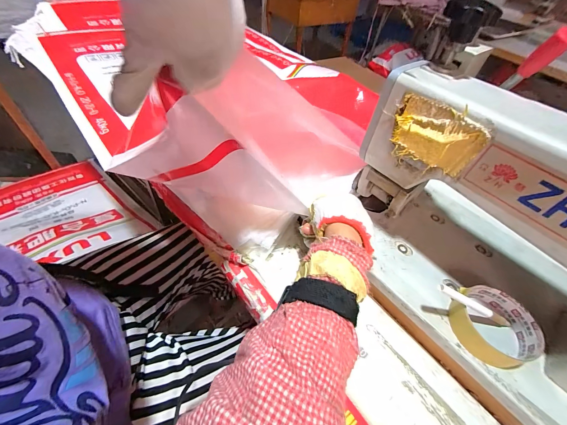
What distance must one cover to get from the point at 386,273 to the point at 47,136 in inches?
75.26

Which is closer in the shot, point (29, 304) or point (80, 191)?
point (29, 304)

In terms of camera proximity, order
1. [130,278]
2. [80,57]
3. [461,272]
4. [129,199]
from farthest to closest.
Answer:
[129,199] > [80,57] > [130,278] > [461,272]

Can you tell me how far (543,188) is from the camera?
0.215 m

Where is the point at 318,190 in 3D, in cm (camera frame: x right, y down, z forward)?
(6.0, -3.7, 43.6)

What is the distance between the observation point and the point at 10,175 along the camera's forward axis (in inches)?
50.76

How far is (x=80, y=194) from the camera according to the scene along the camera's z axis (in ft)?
3.715

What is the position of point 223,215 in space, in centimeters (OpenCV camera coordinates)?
(-9.1, 0.4, 38.4)

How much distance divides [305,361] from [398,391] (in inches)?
7.97

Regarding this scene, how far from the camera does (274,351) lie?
0.609ft

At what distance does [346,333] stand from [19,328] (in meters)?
0.212

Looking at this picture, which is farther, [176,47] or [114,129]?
[114,129]

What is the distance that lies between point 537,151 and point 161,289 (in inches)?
21.77

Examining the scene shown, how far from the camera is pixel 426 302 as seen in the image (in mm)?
313

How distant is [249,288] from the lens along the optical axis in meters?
0.354

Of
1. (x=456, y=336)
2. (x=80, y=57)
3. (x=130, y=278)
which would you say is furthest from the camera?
(x=80, y=57)

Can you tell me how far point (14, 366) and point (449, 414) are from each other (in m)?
0.396

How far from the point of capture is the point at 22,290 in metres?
0.163

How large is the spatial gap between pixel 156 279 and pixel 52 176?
111.7cm

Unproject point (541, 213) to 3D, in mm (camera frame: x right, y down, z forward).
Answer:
(225, 1, 221)

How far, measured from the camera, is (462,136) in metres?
0.239

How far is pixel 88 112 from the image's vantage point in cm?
49.9

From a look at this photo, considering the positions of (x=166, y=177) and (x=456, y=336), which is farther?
(x=166, y=177)
